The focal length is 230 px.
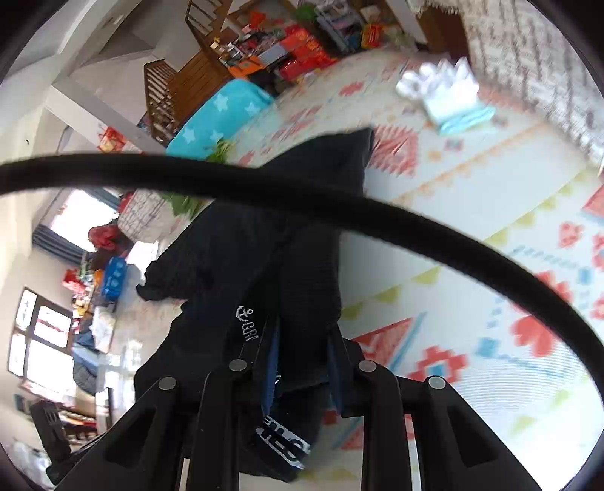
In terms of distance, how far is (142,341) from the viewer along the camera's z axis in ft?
1.260

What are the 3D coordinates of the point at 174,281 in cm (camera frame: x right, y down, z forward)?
(-20.3, 3.6, 34.1)

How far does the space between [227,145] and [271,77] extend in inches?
95.53

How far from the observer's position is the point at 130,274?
2.225ft

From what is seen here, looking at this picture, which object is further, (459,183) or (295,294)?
(459,183)

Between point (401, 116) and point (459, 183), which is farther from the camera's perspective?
point (401, 116)

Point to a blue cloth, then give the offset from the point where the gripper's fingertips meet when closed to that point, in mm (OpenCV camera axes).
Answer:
[449,94], offset (172, -226, 43)

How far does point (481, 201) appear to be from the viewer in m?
0.133

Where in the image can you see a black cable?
[339,203]

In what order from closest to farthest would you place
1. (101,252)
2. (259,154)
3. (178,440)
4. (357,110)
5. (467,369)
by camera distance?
(178,440)
(467,369)
(357,110)
(259,154)
(101,252)

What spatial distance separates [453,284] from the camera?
12.8 centimetres

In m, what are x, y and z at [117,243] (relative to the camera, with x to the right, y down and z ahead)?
(-2.943, -0.260, 2.932)

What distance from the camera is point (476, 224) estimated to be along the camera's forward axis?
131mm

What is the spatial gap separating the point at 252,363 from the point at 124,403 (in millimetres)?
566

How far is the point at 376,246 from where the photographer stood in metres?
0.177

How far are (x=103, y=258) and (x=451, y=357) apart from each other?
413.9 cm

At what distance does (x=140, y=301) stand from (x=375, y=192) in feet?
1.878

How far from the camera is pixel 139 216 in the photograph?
2.860ft

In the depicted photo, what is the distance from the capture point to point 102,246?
2.730 meters
